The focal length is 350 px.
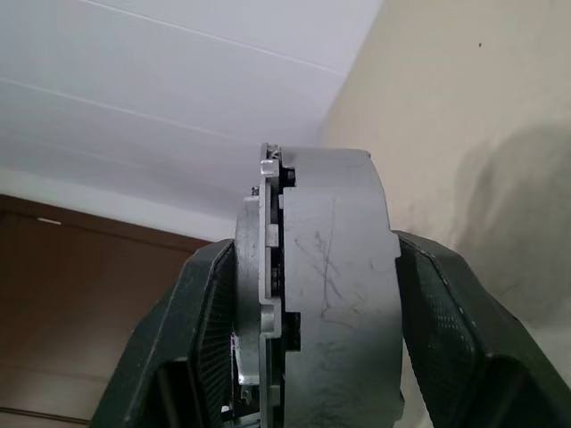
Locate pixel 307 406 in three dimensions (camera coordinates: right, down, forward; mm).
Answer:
(6, 40, 73)

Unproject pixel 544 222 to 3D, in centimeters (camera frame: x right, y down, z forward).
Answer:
(11.0, 0.4, 14.5)

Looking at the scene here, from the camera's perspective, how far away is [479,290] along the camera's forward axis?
0.067 m

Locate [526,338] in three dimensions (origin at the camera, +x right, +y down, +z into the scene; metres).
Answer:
(0.043, 0.022, 0.061)

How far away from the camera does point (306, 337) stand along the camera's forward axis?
7.4 cm

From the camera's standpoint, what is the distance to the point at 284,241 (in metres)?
0.080

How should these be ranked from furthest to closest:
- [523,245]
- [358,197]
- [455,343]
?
1. [523,245]
2. [358,197]
3. [455,343]

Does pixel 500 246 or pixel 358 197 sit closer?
pixel 358 197

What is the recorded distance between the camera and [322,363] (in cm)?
7.4

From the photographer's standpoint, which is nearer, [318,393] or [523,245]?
[318,393]

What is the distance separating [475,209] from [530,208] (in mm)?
43

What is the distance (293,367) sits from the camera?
7.3cm

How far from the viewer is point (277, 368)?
0.077 metres

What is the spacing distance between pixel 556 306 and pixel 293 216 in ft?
0.382

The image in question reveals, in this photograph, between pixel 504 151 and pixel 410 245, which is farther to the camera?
pixel 504 151

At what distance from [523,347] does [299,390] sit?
0.139 feet

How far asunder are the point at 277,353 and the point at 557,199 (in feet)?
0.442

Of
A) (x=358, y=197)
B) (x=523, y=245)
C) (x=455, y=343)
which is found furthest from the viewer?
(x=523, y=245)

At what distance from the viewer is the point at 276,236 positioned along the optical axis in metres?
0.083

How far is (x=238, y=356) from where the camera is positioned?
0.086 meters

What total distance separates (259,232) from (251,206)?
0.62 inches

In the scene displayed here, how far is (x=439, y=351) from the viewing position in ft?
0.222
